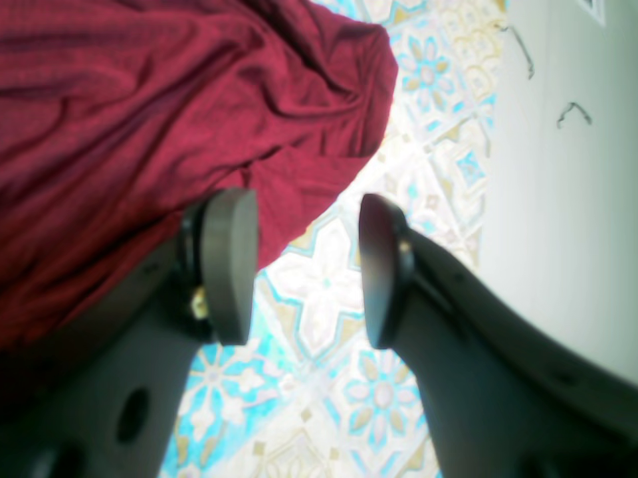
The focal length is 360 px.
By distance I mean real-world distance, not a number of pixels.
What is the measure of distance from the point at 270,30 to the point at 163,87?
8.2 cm

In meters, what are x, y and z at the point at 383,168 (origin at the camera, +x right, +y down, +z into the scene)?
(0.049, -0.055, 0.284)

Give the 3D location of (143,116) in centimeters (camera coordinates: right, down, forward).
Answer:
(-9.8, -6.8, 19.8)

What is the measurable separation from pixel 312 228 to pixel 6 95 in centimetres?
17.7

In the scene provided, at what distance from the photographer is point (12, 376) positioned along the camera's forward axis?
51mm

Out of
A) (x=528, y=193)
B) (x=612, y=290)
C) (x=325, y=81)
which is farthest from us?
(x=612, y=290)

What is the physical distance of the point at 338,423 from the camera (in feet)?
0.783

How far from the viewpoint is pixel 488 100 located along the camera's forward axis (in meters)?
0.360

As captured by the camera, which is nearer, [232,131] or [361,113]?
[232,131]

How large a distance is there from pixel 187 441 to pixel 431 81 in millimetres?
326

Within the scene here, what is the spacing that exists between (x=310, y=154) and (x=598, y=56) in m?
0.484

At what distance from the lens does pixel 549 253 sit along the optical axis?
1.250 feet

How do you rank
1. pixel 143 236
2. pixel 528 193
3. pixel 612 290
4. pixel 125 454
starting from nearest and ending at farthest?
1. pixel 125 454
2. pixel 143 236
3. pixel 528 193
4. pixel 612 290

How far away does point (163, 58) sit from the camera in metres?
0.198

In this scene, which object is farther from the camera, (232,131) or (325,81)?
(325,81)

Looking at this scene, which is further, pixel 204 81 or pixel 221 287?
pixel 204 81

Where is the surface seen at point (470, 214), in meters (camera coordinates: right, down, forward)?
(0.132, -0.022, 0.326)

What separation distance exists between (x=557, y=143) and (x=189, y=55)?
1.304 ft

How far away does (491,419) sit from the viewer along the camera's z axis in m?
0.062

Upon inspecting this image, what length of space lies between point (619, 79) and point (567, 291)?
1.129ft

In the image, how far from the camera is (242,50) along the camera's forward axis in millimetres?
220

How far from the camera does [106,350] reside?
2.31 inches

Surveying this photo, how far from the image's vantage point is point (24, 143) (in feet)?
0.559
